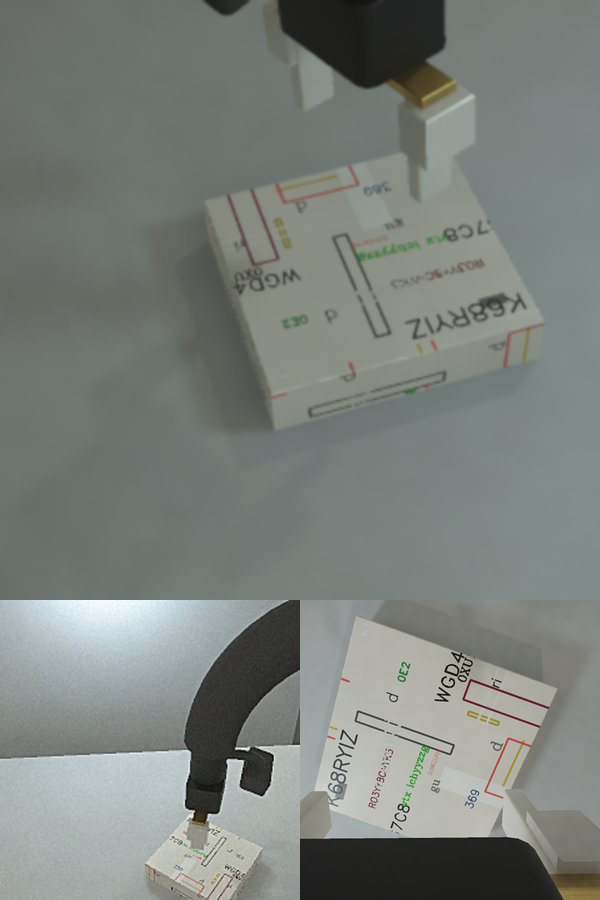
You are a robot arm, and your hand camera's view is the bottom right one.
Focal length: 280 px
What is the distance between the box at (426, 735) and the spot at pixel (318, 670), measured point to point?
Answer: Close to 10.7 cm.
The spot at pixel (552, 603) and the spot at pixel (549, 622): distance?
Answer: 1.2 cm
What's the distance to the box at (426, 735) from the camera position?
Answer: Depth: 20.5 cm.
Give the depth of the spot at pixel (340, 616) relative to the camera.
Answer: 21.4 cm, roughly.
please estimate depth for the spot at pixel (477, 752)
Answer: Its depth is about 20.8 cm.
Report the depth value at the spot at pixel (549, 622).
Answer: Approximately 21.5 cm.
i need the depth for the spot at pixel (555, 741)
Answer: That's 23.9 cm.
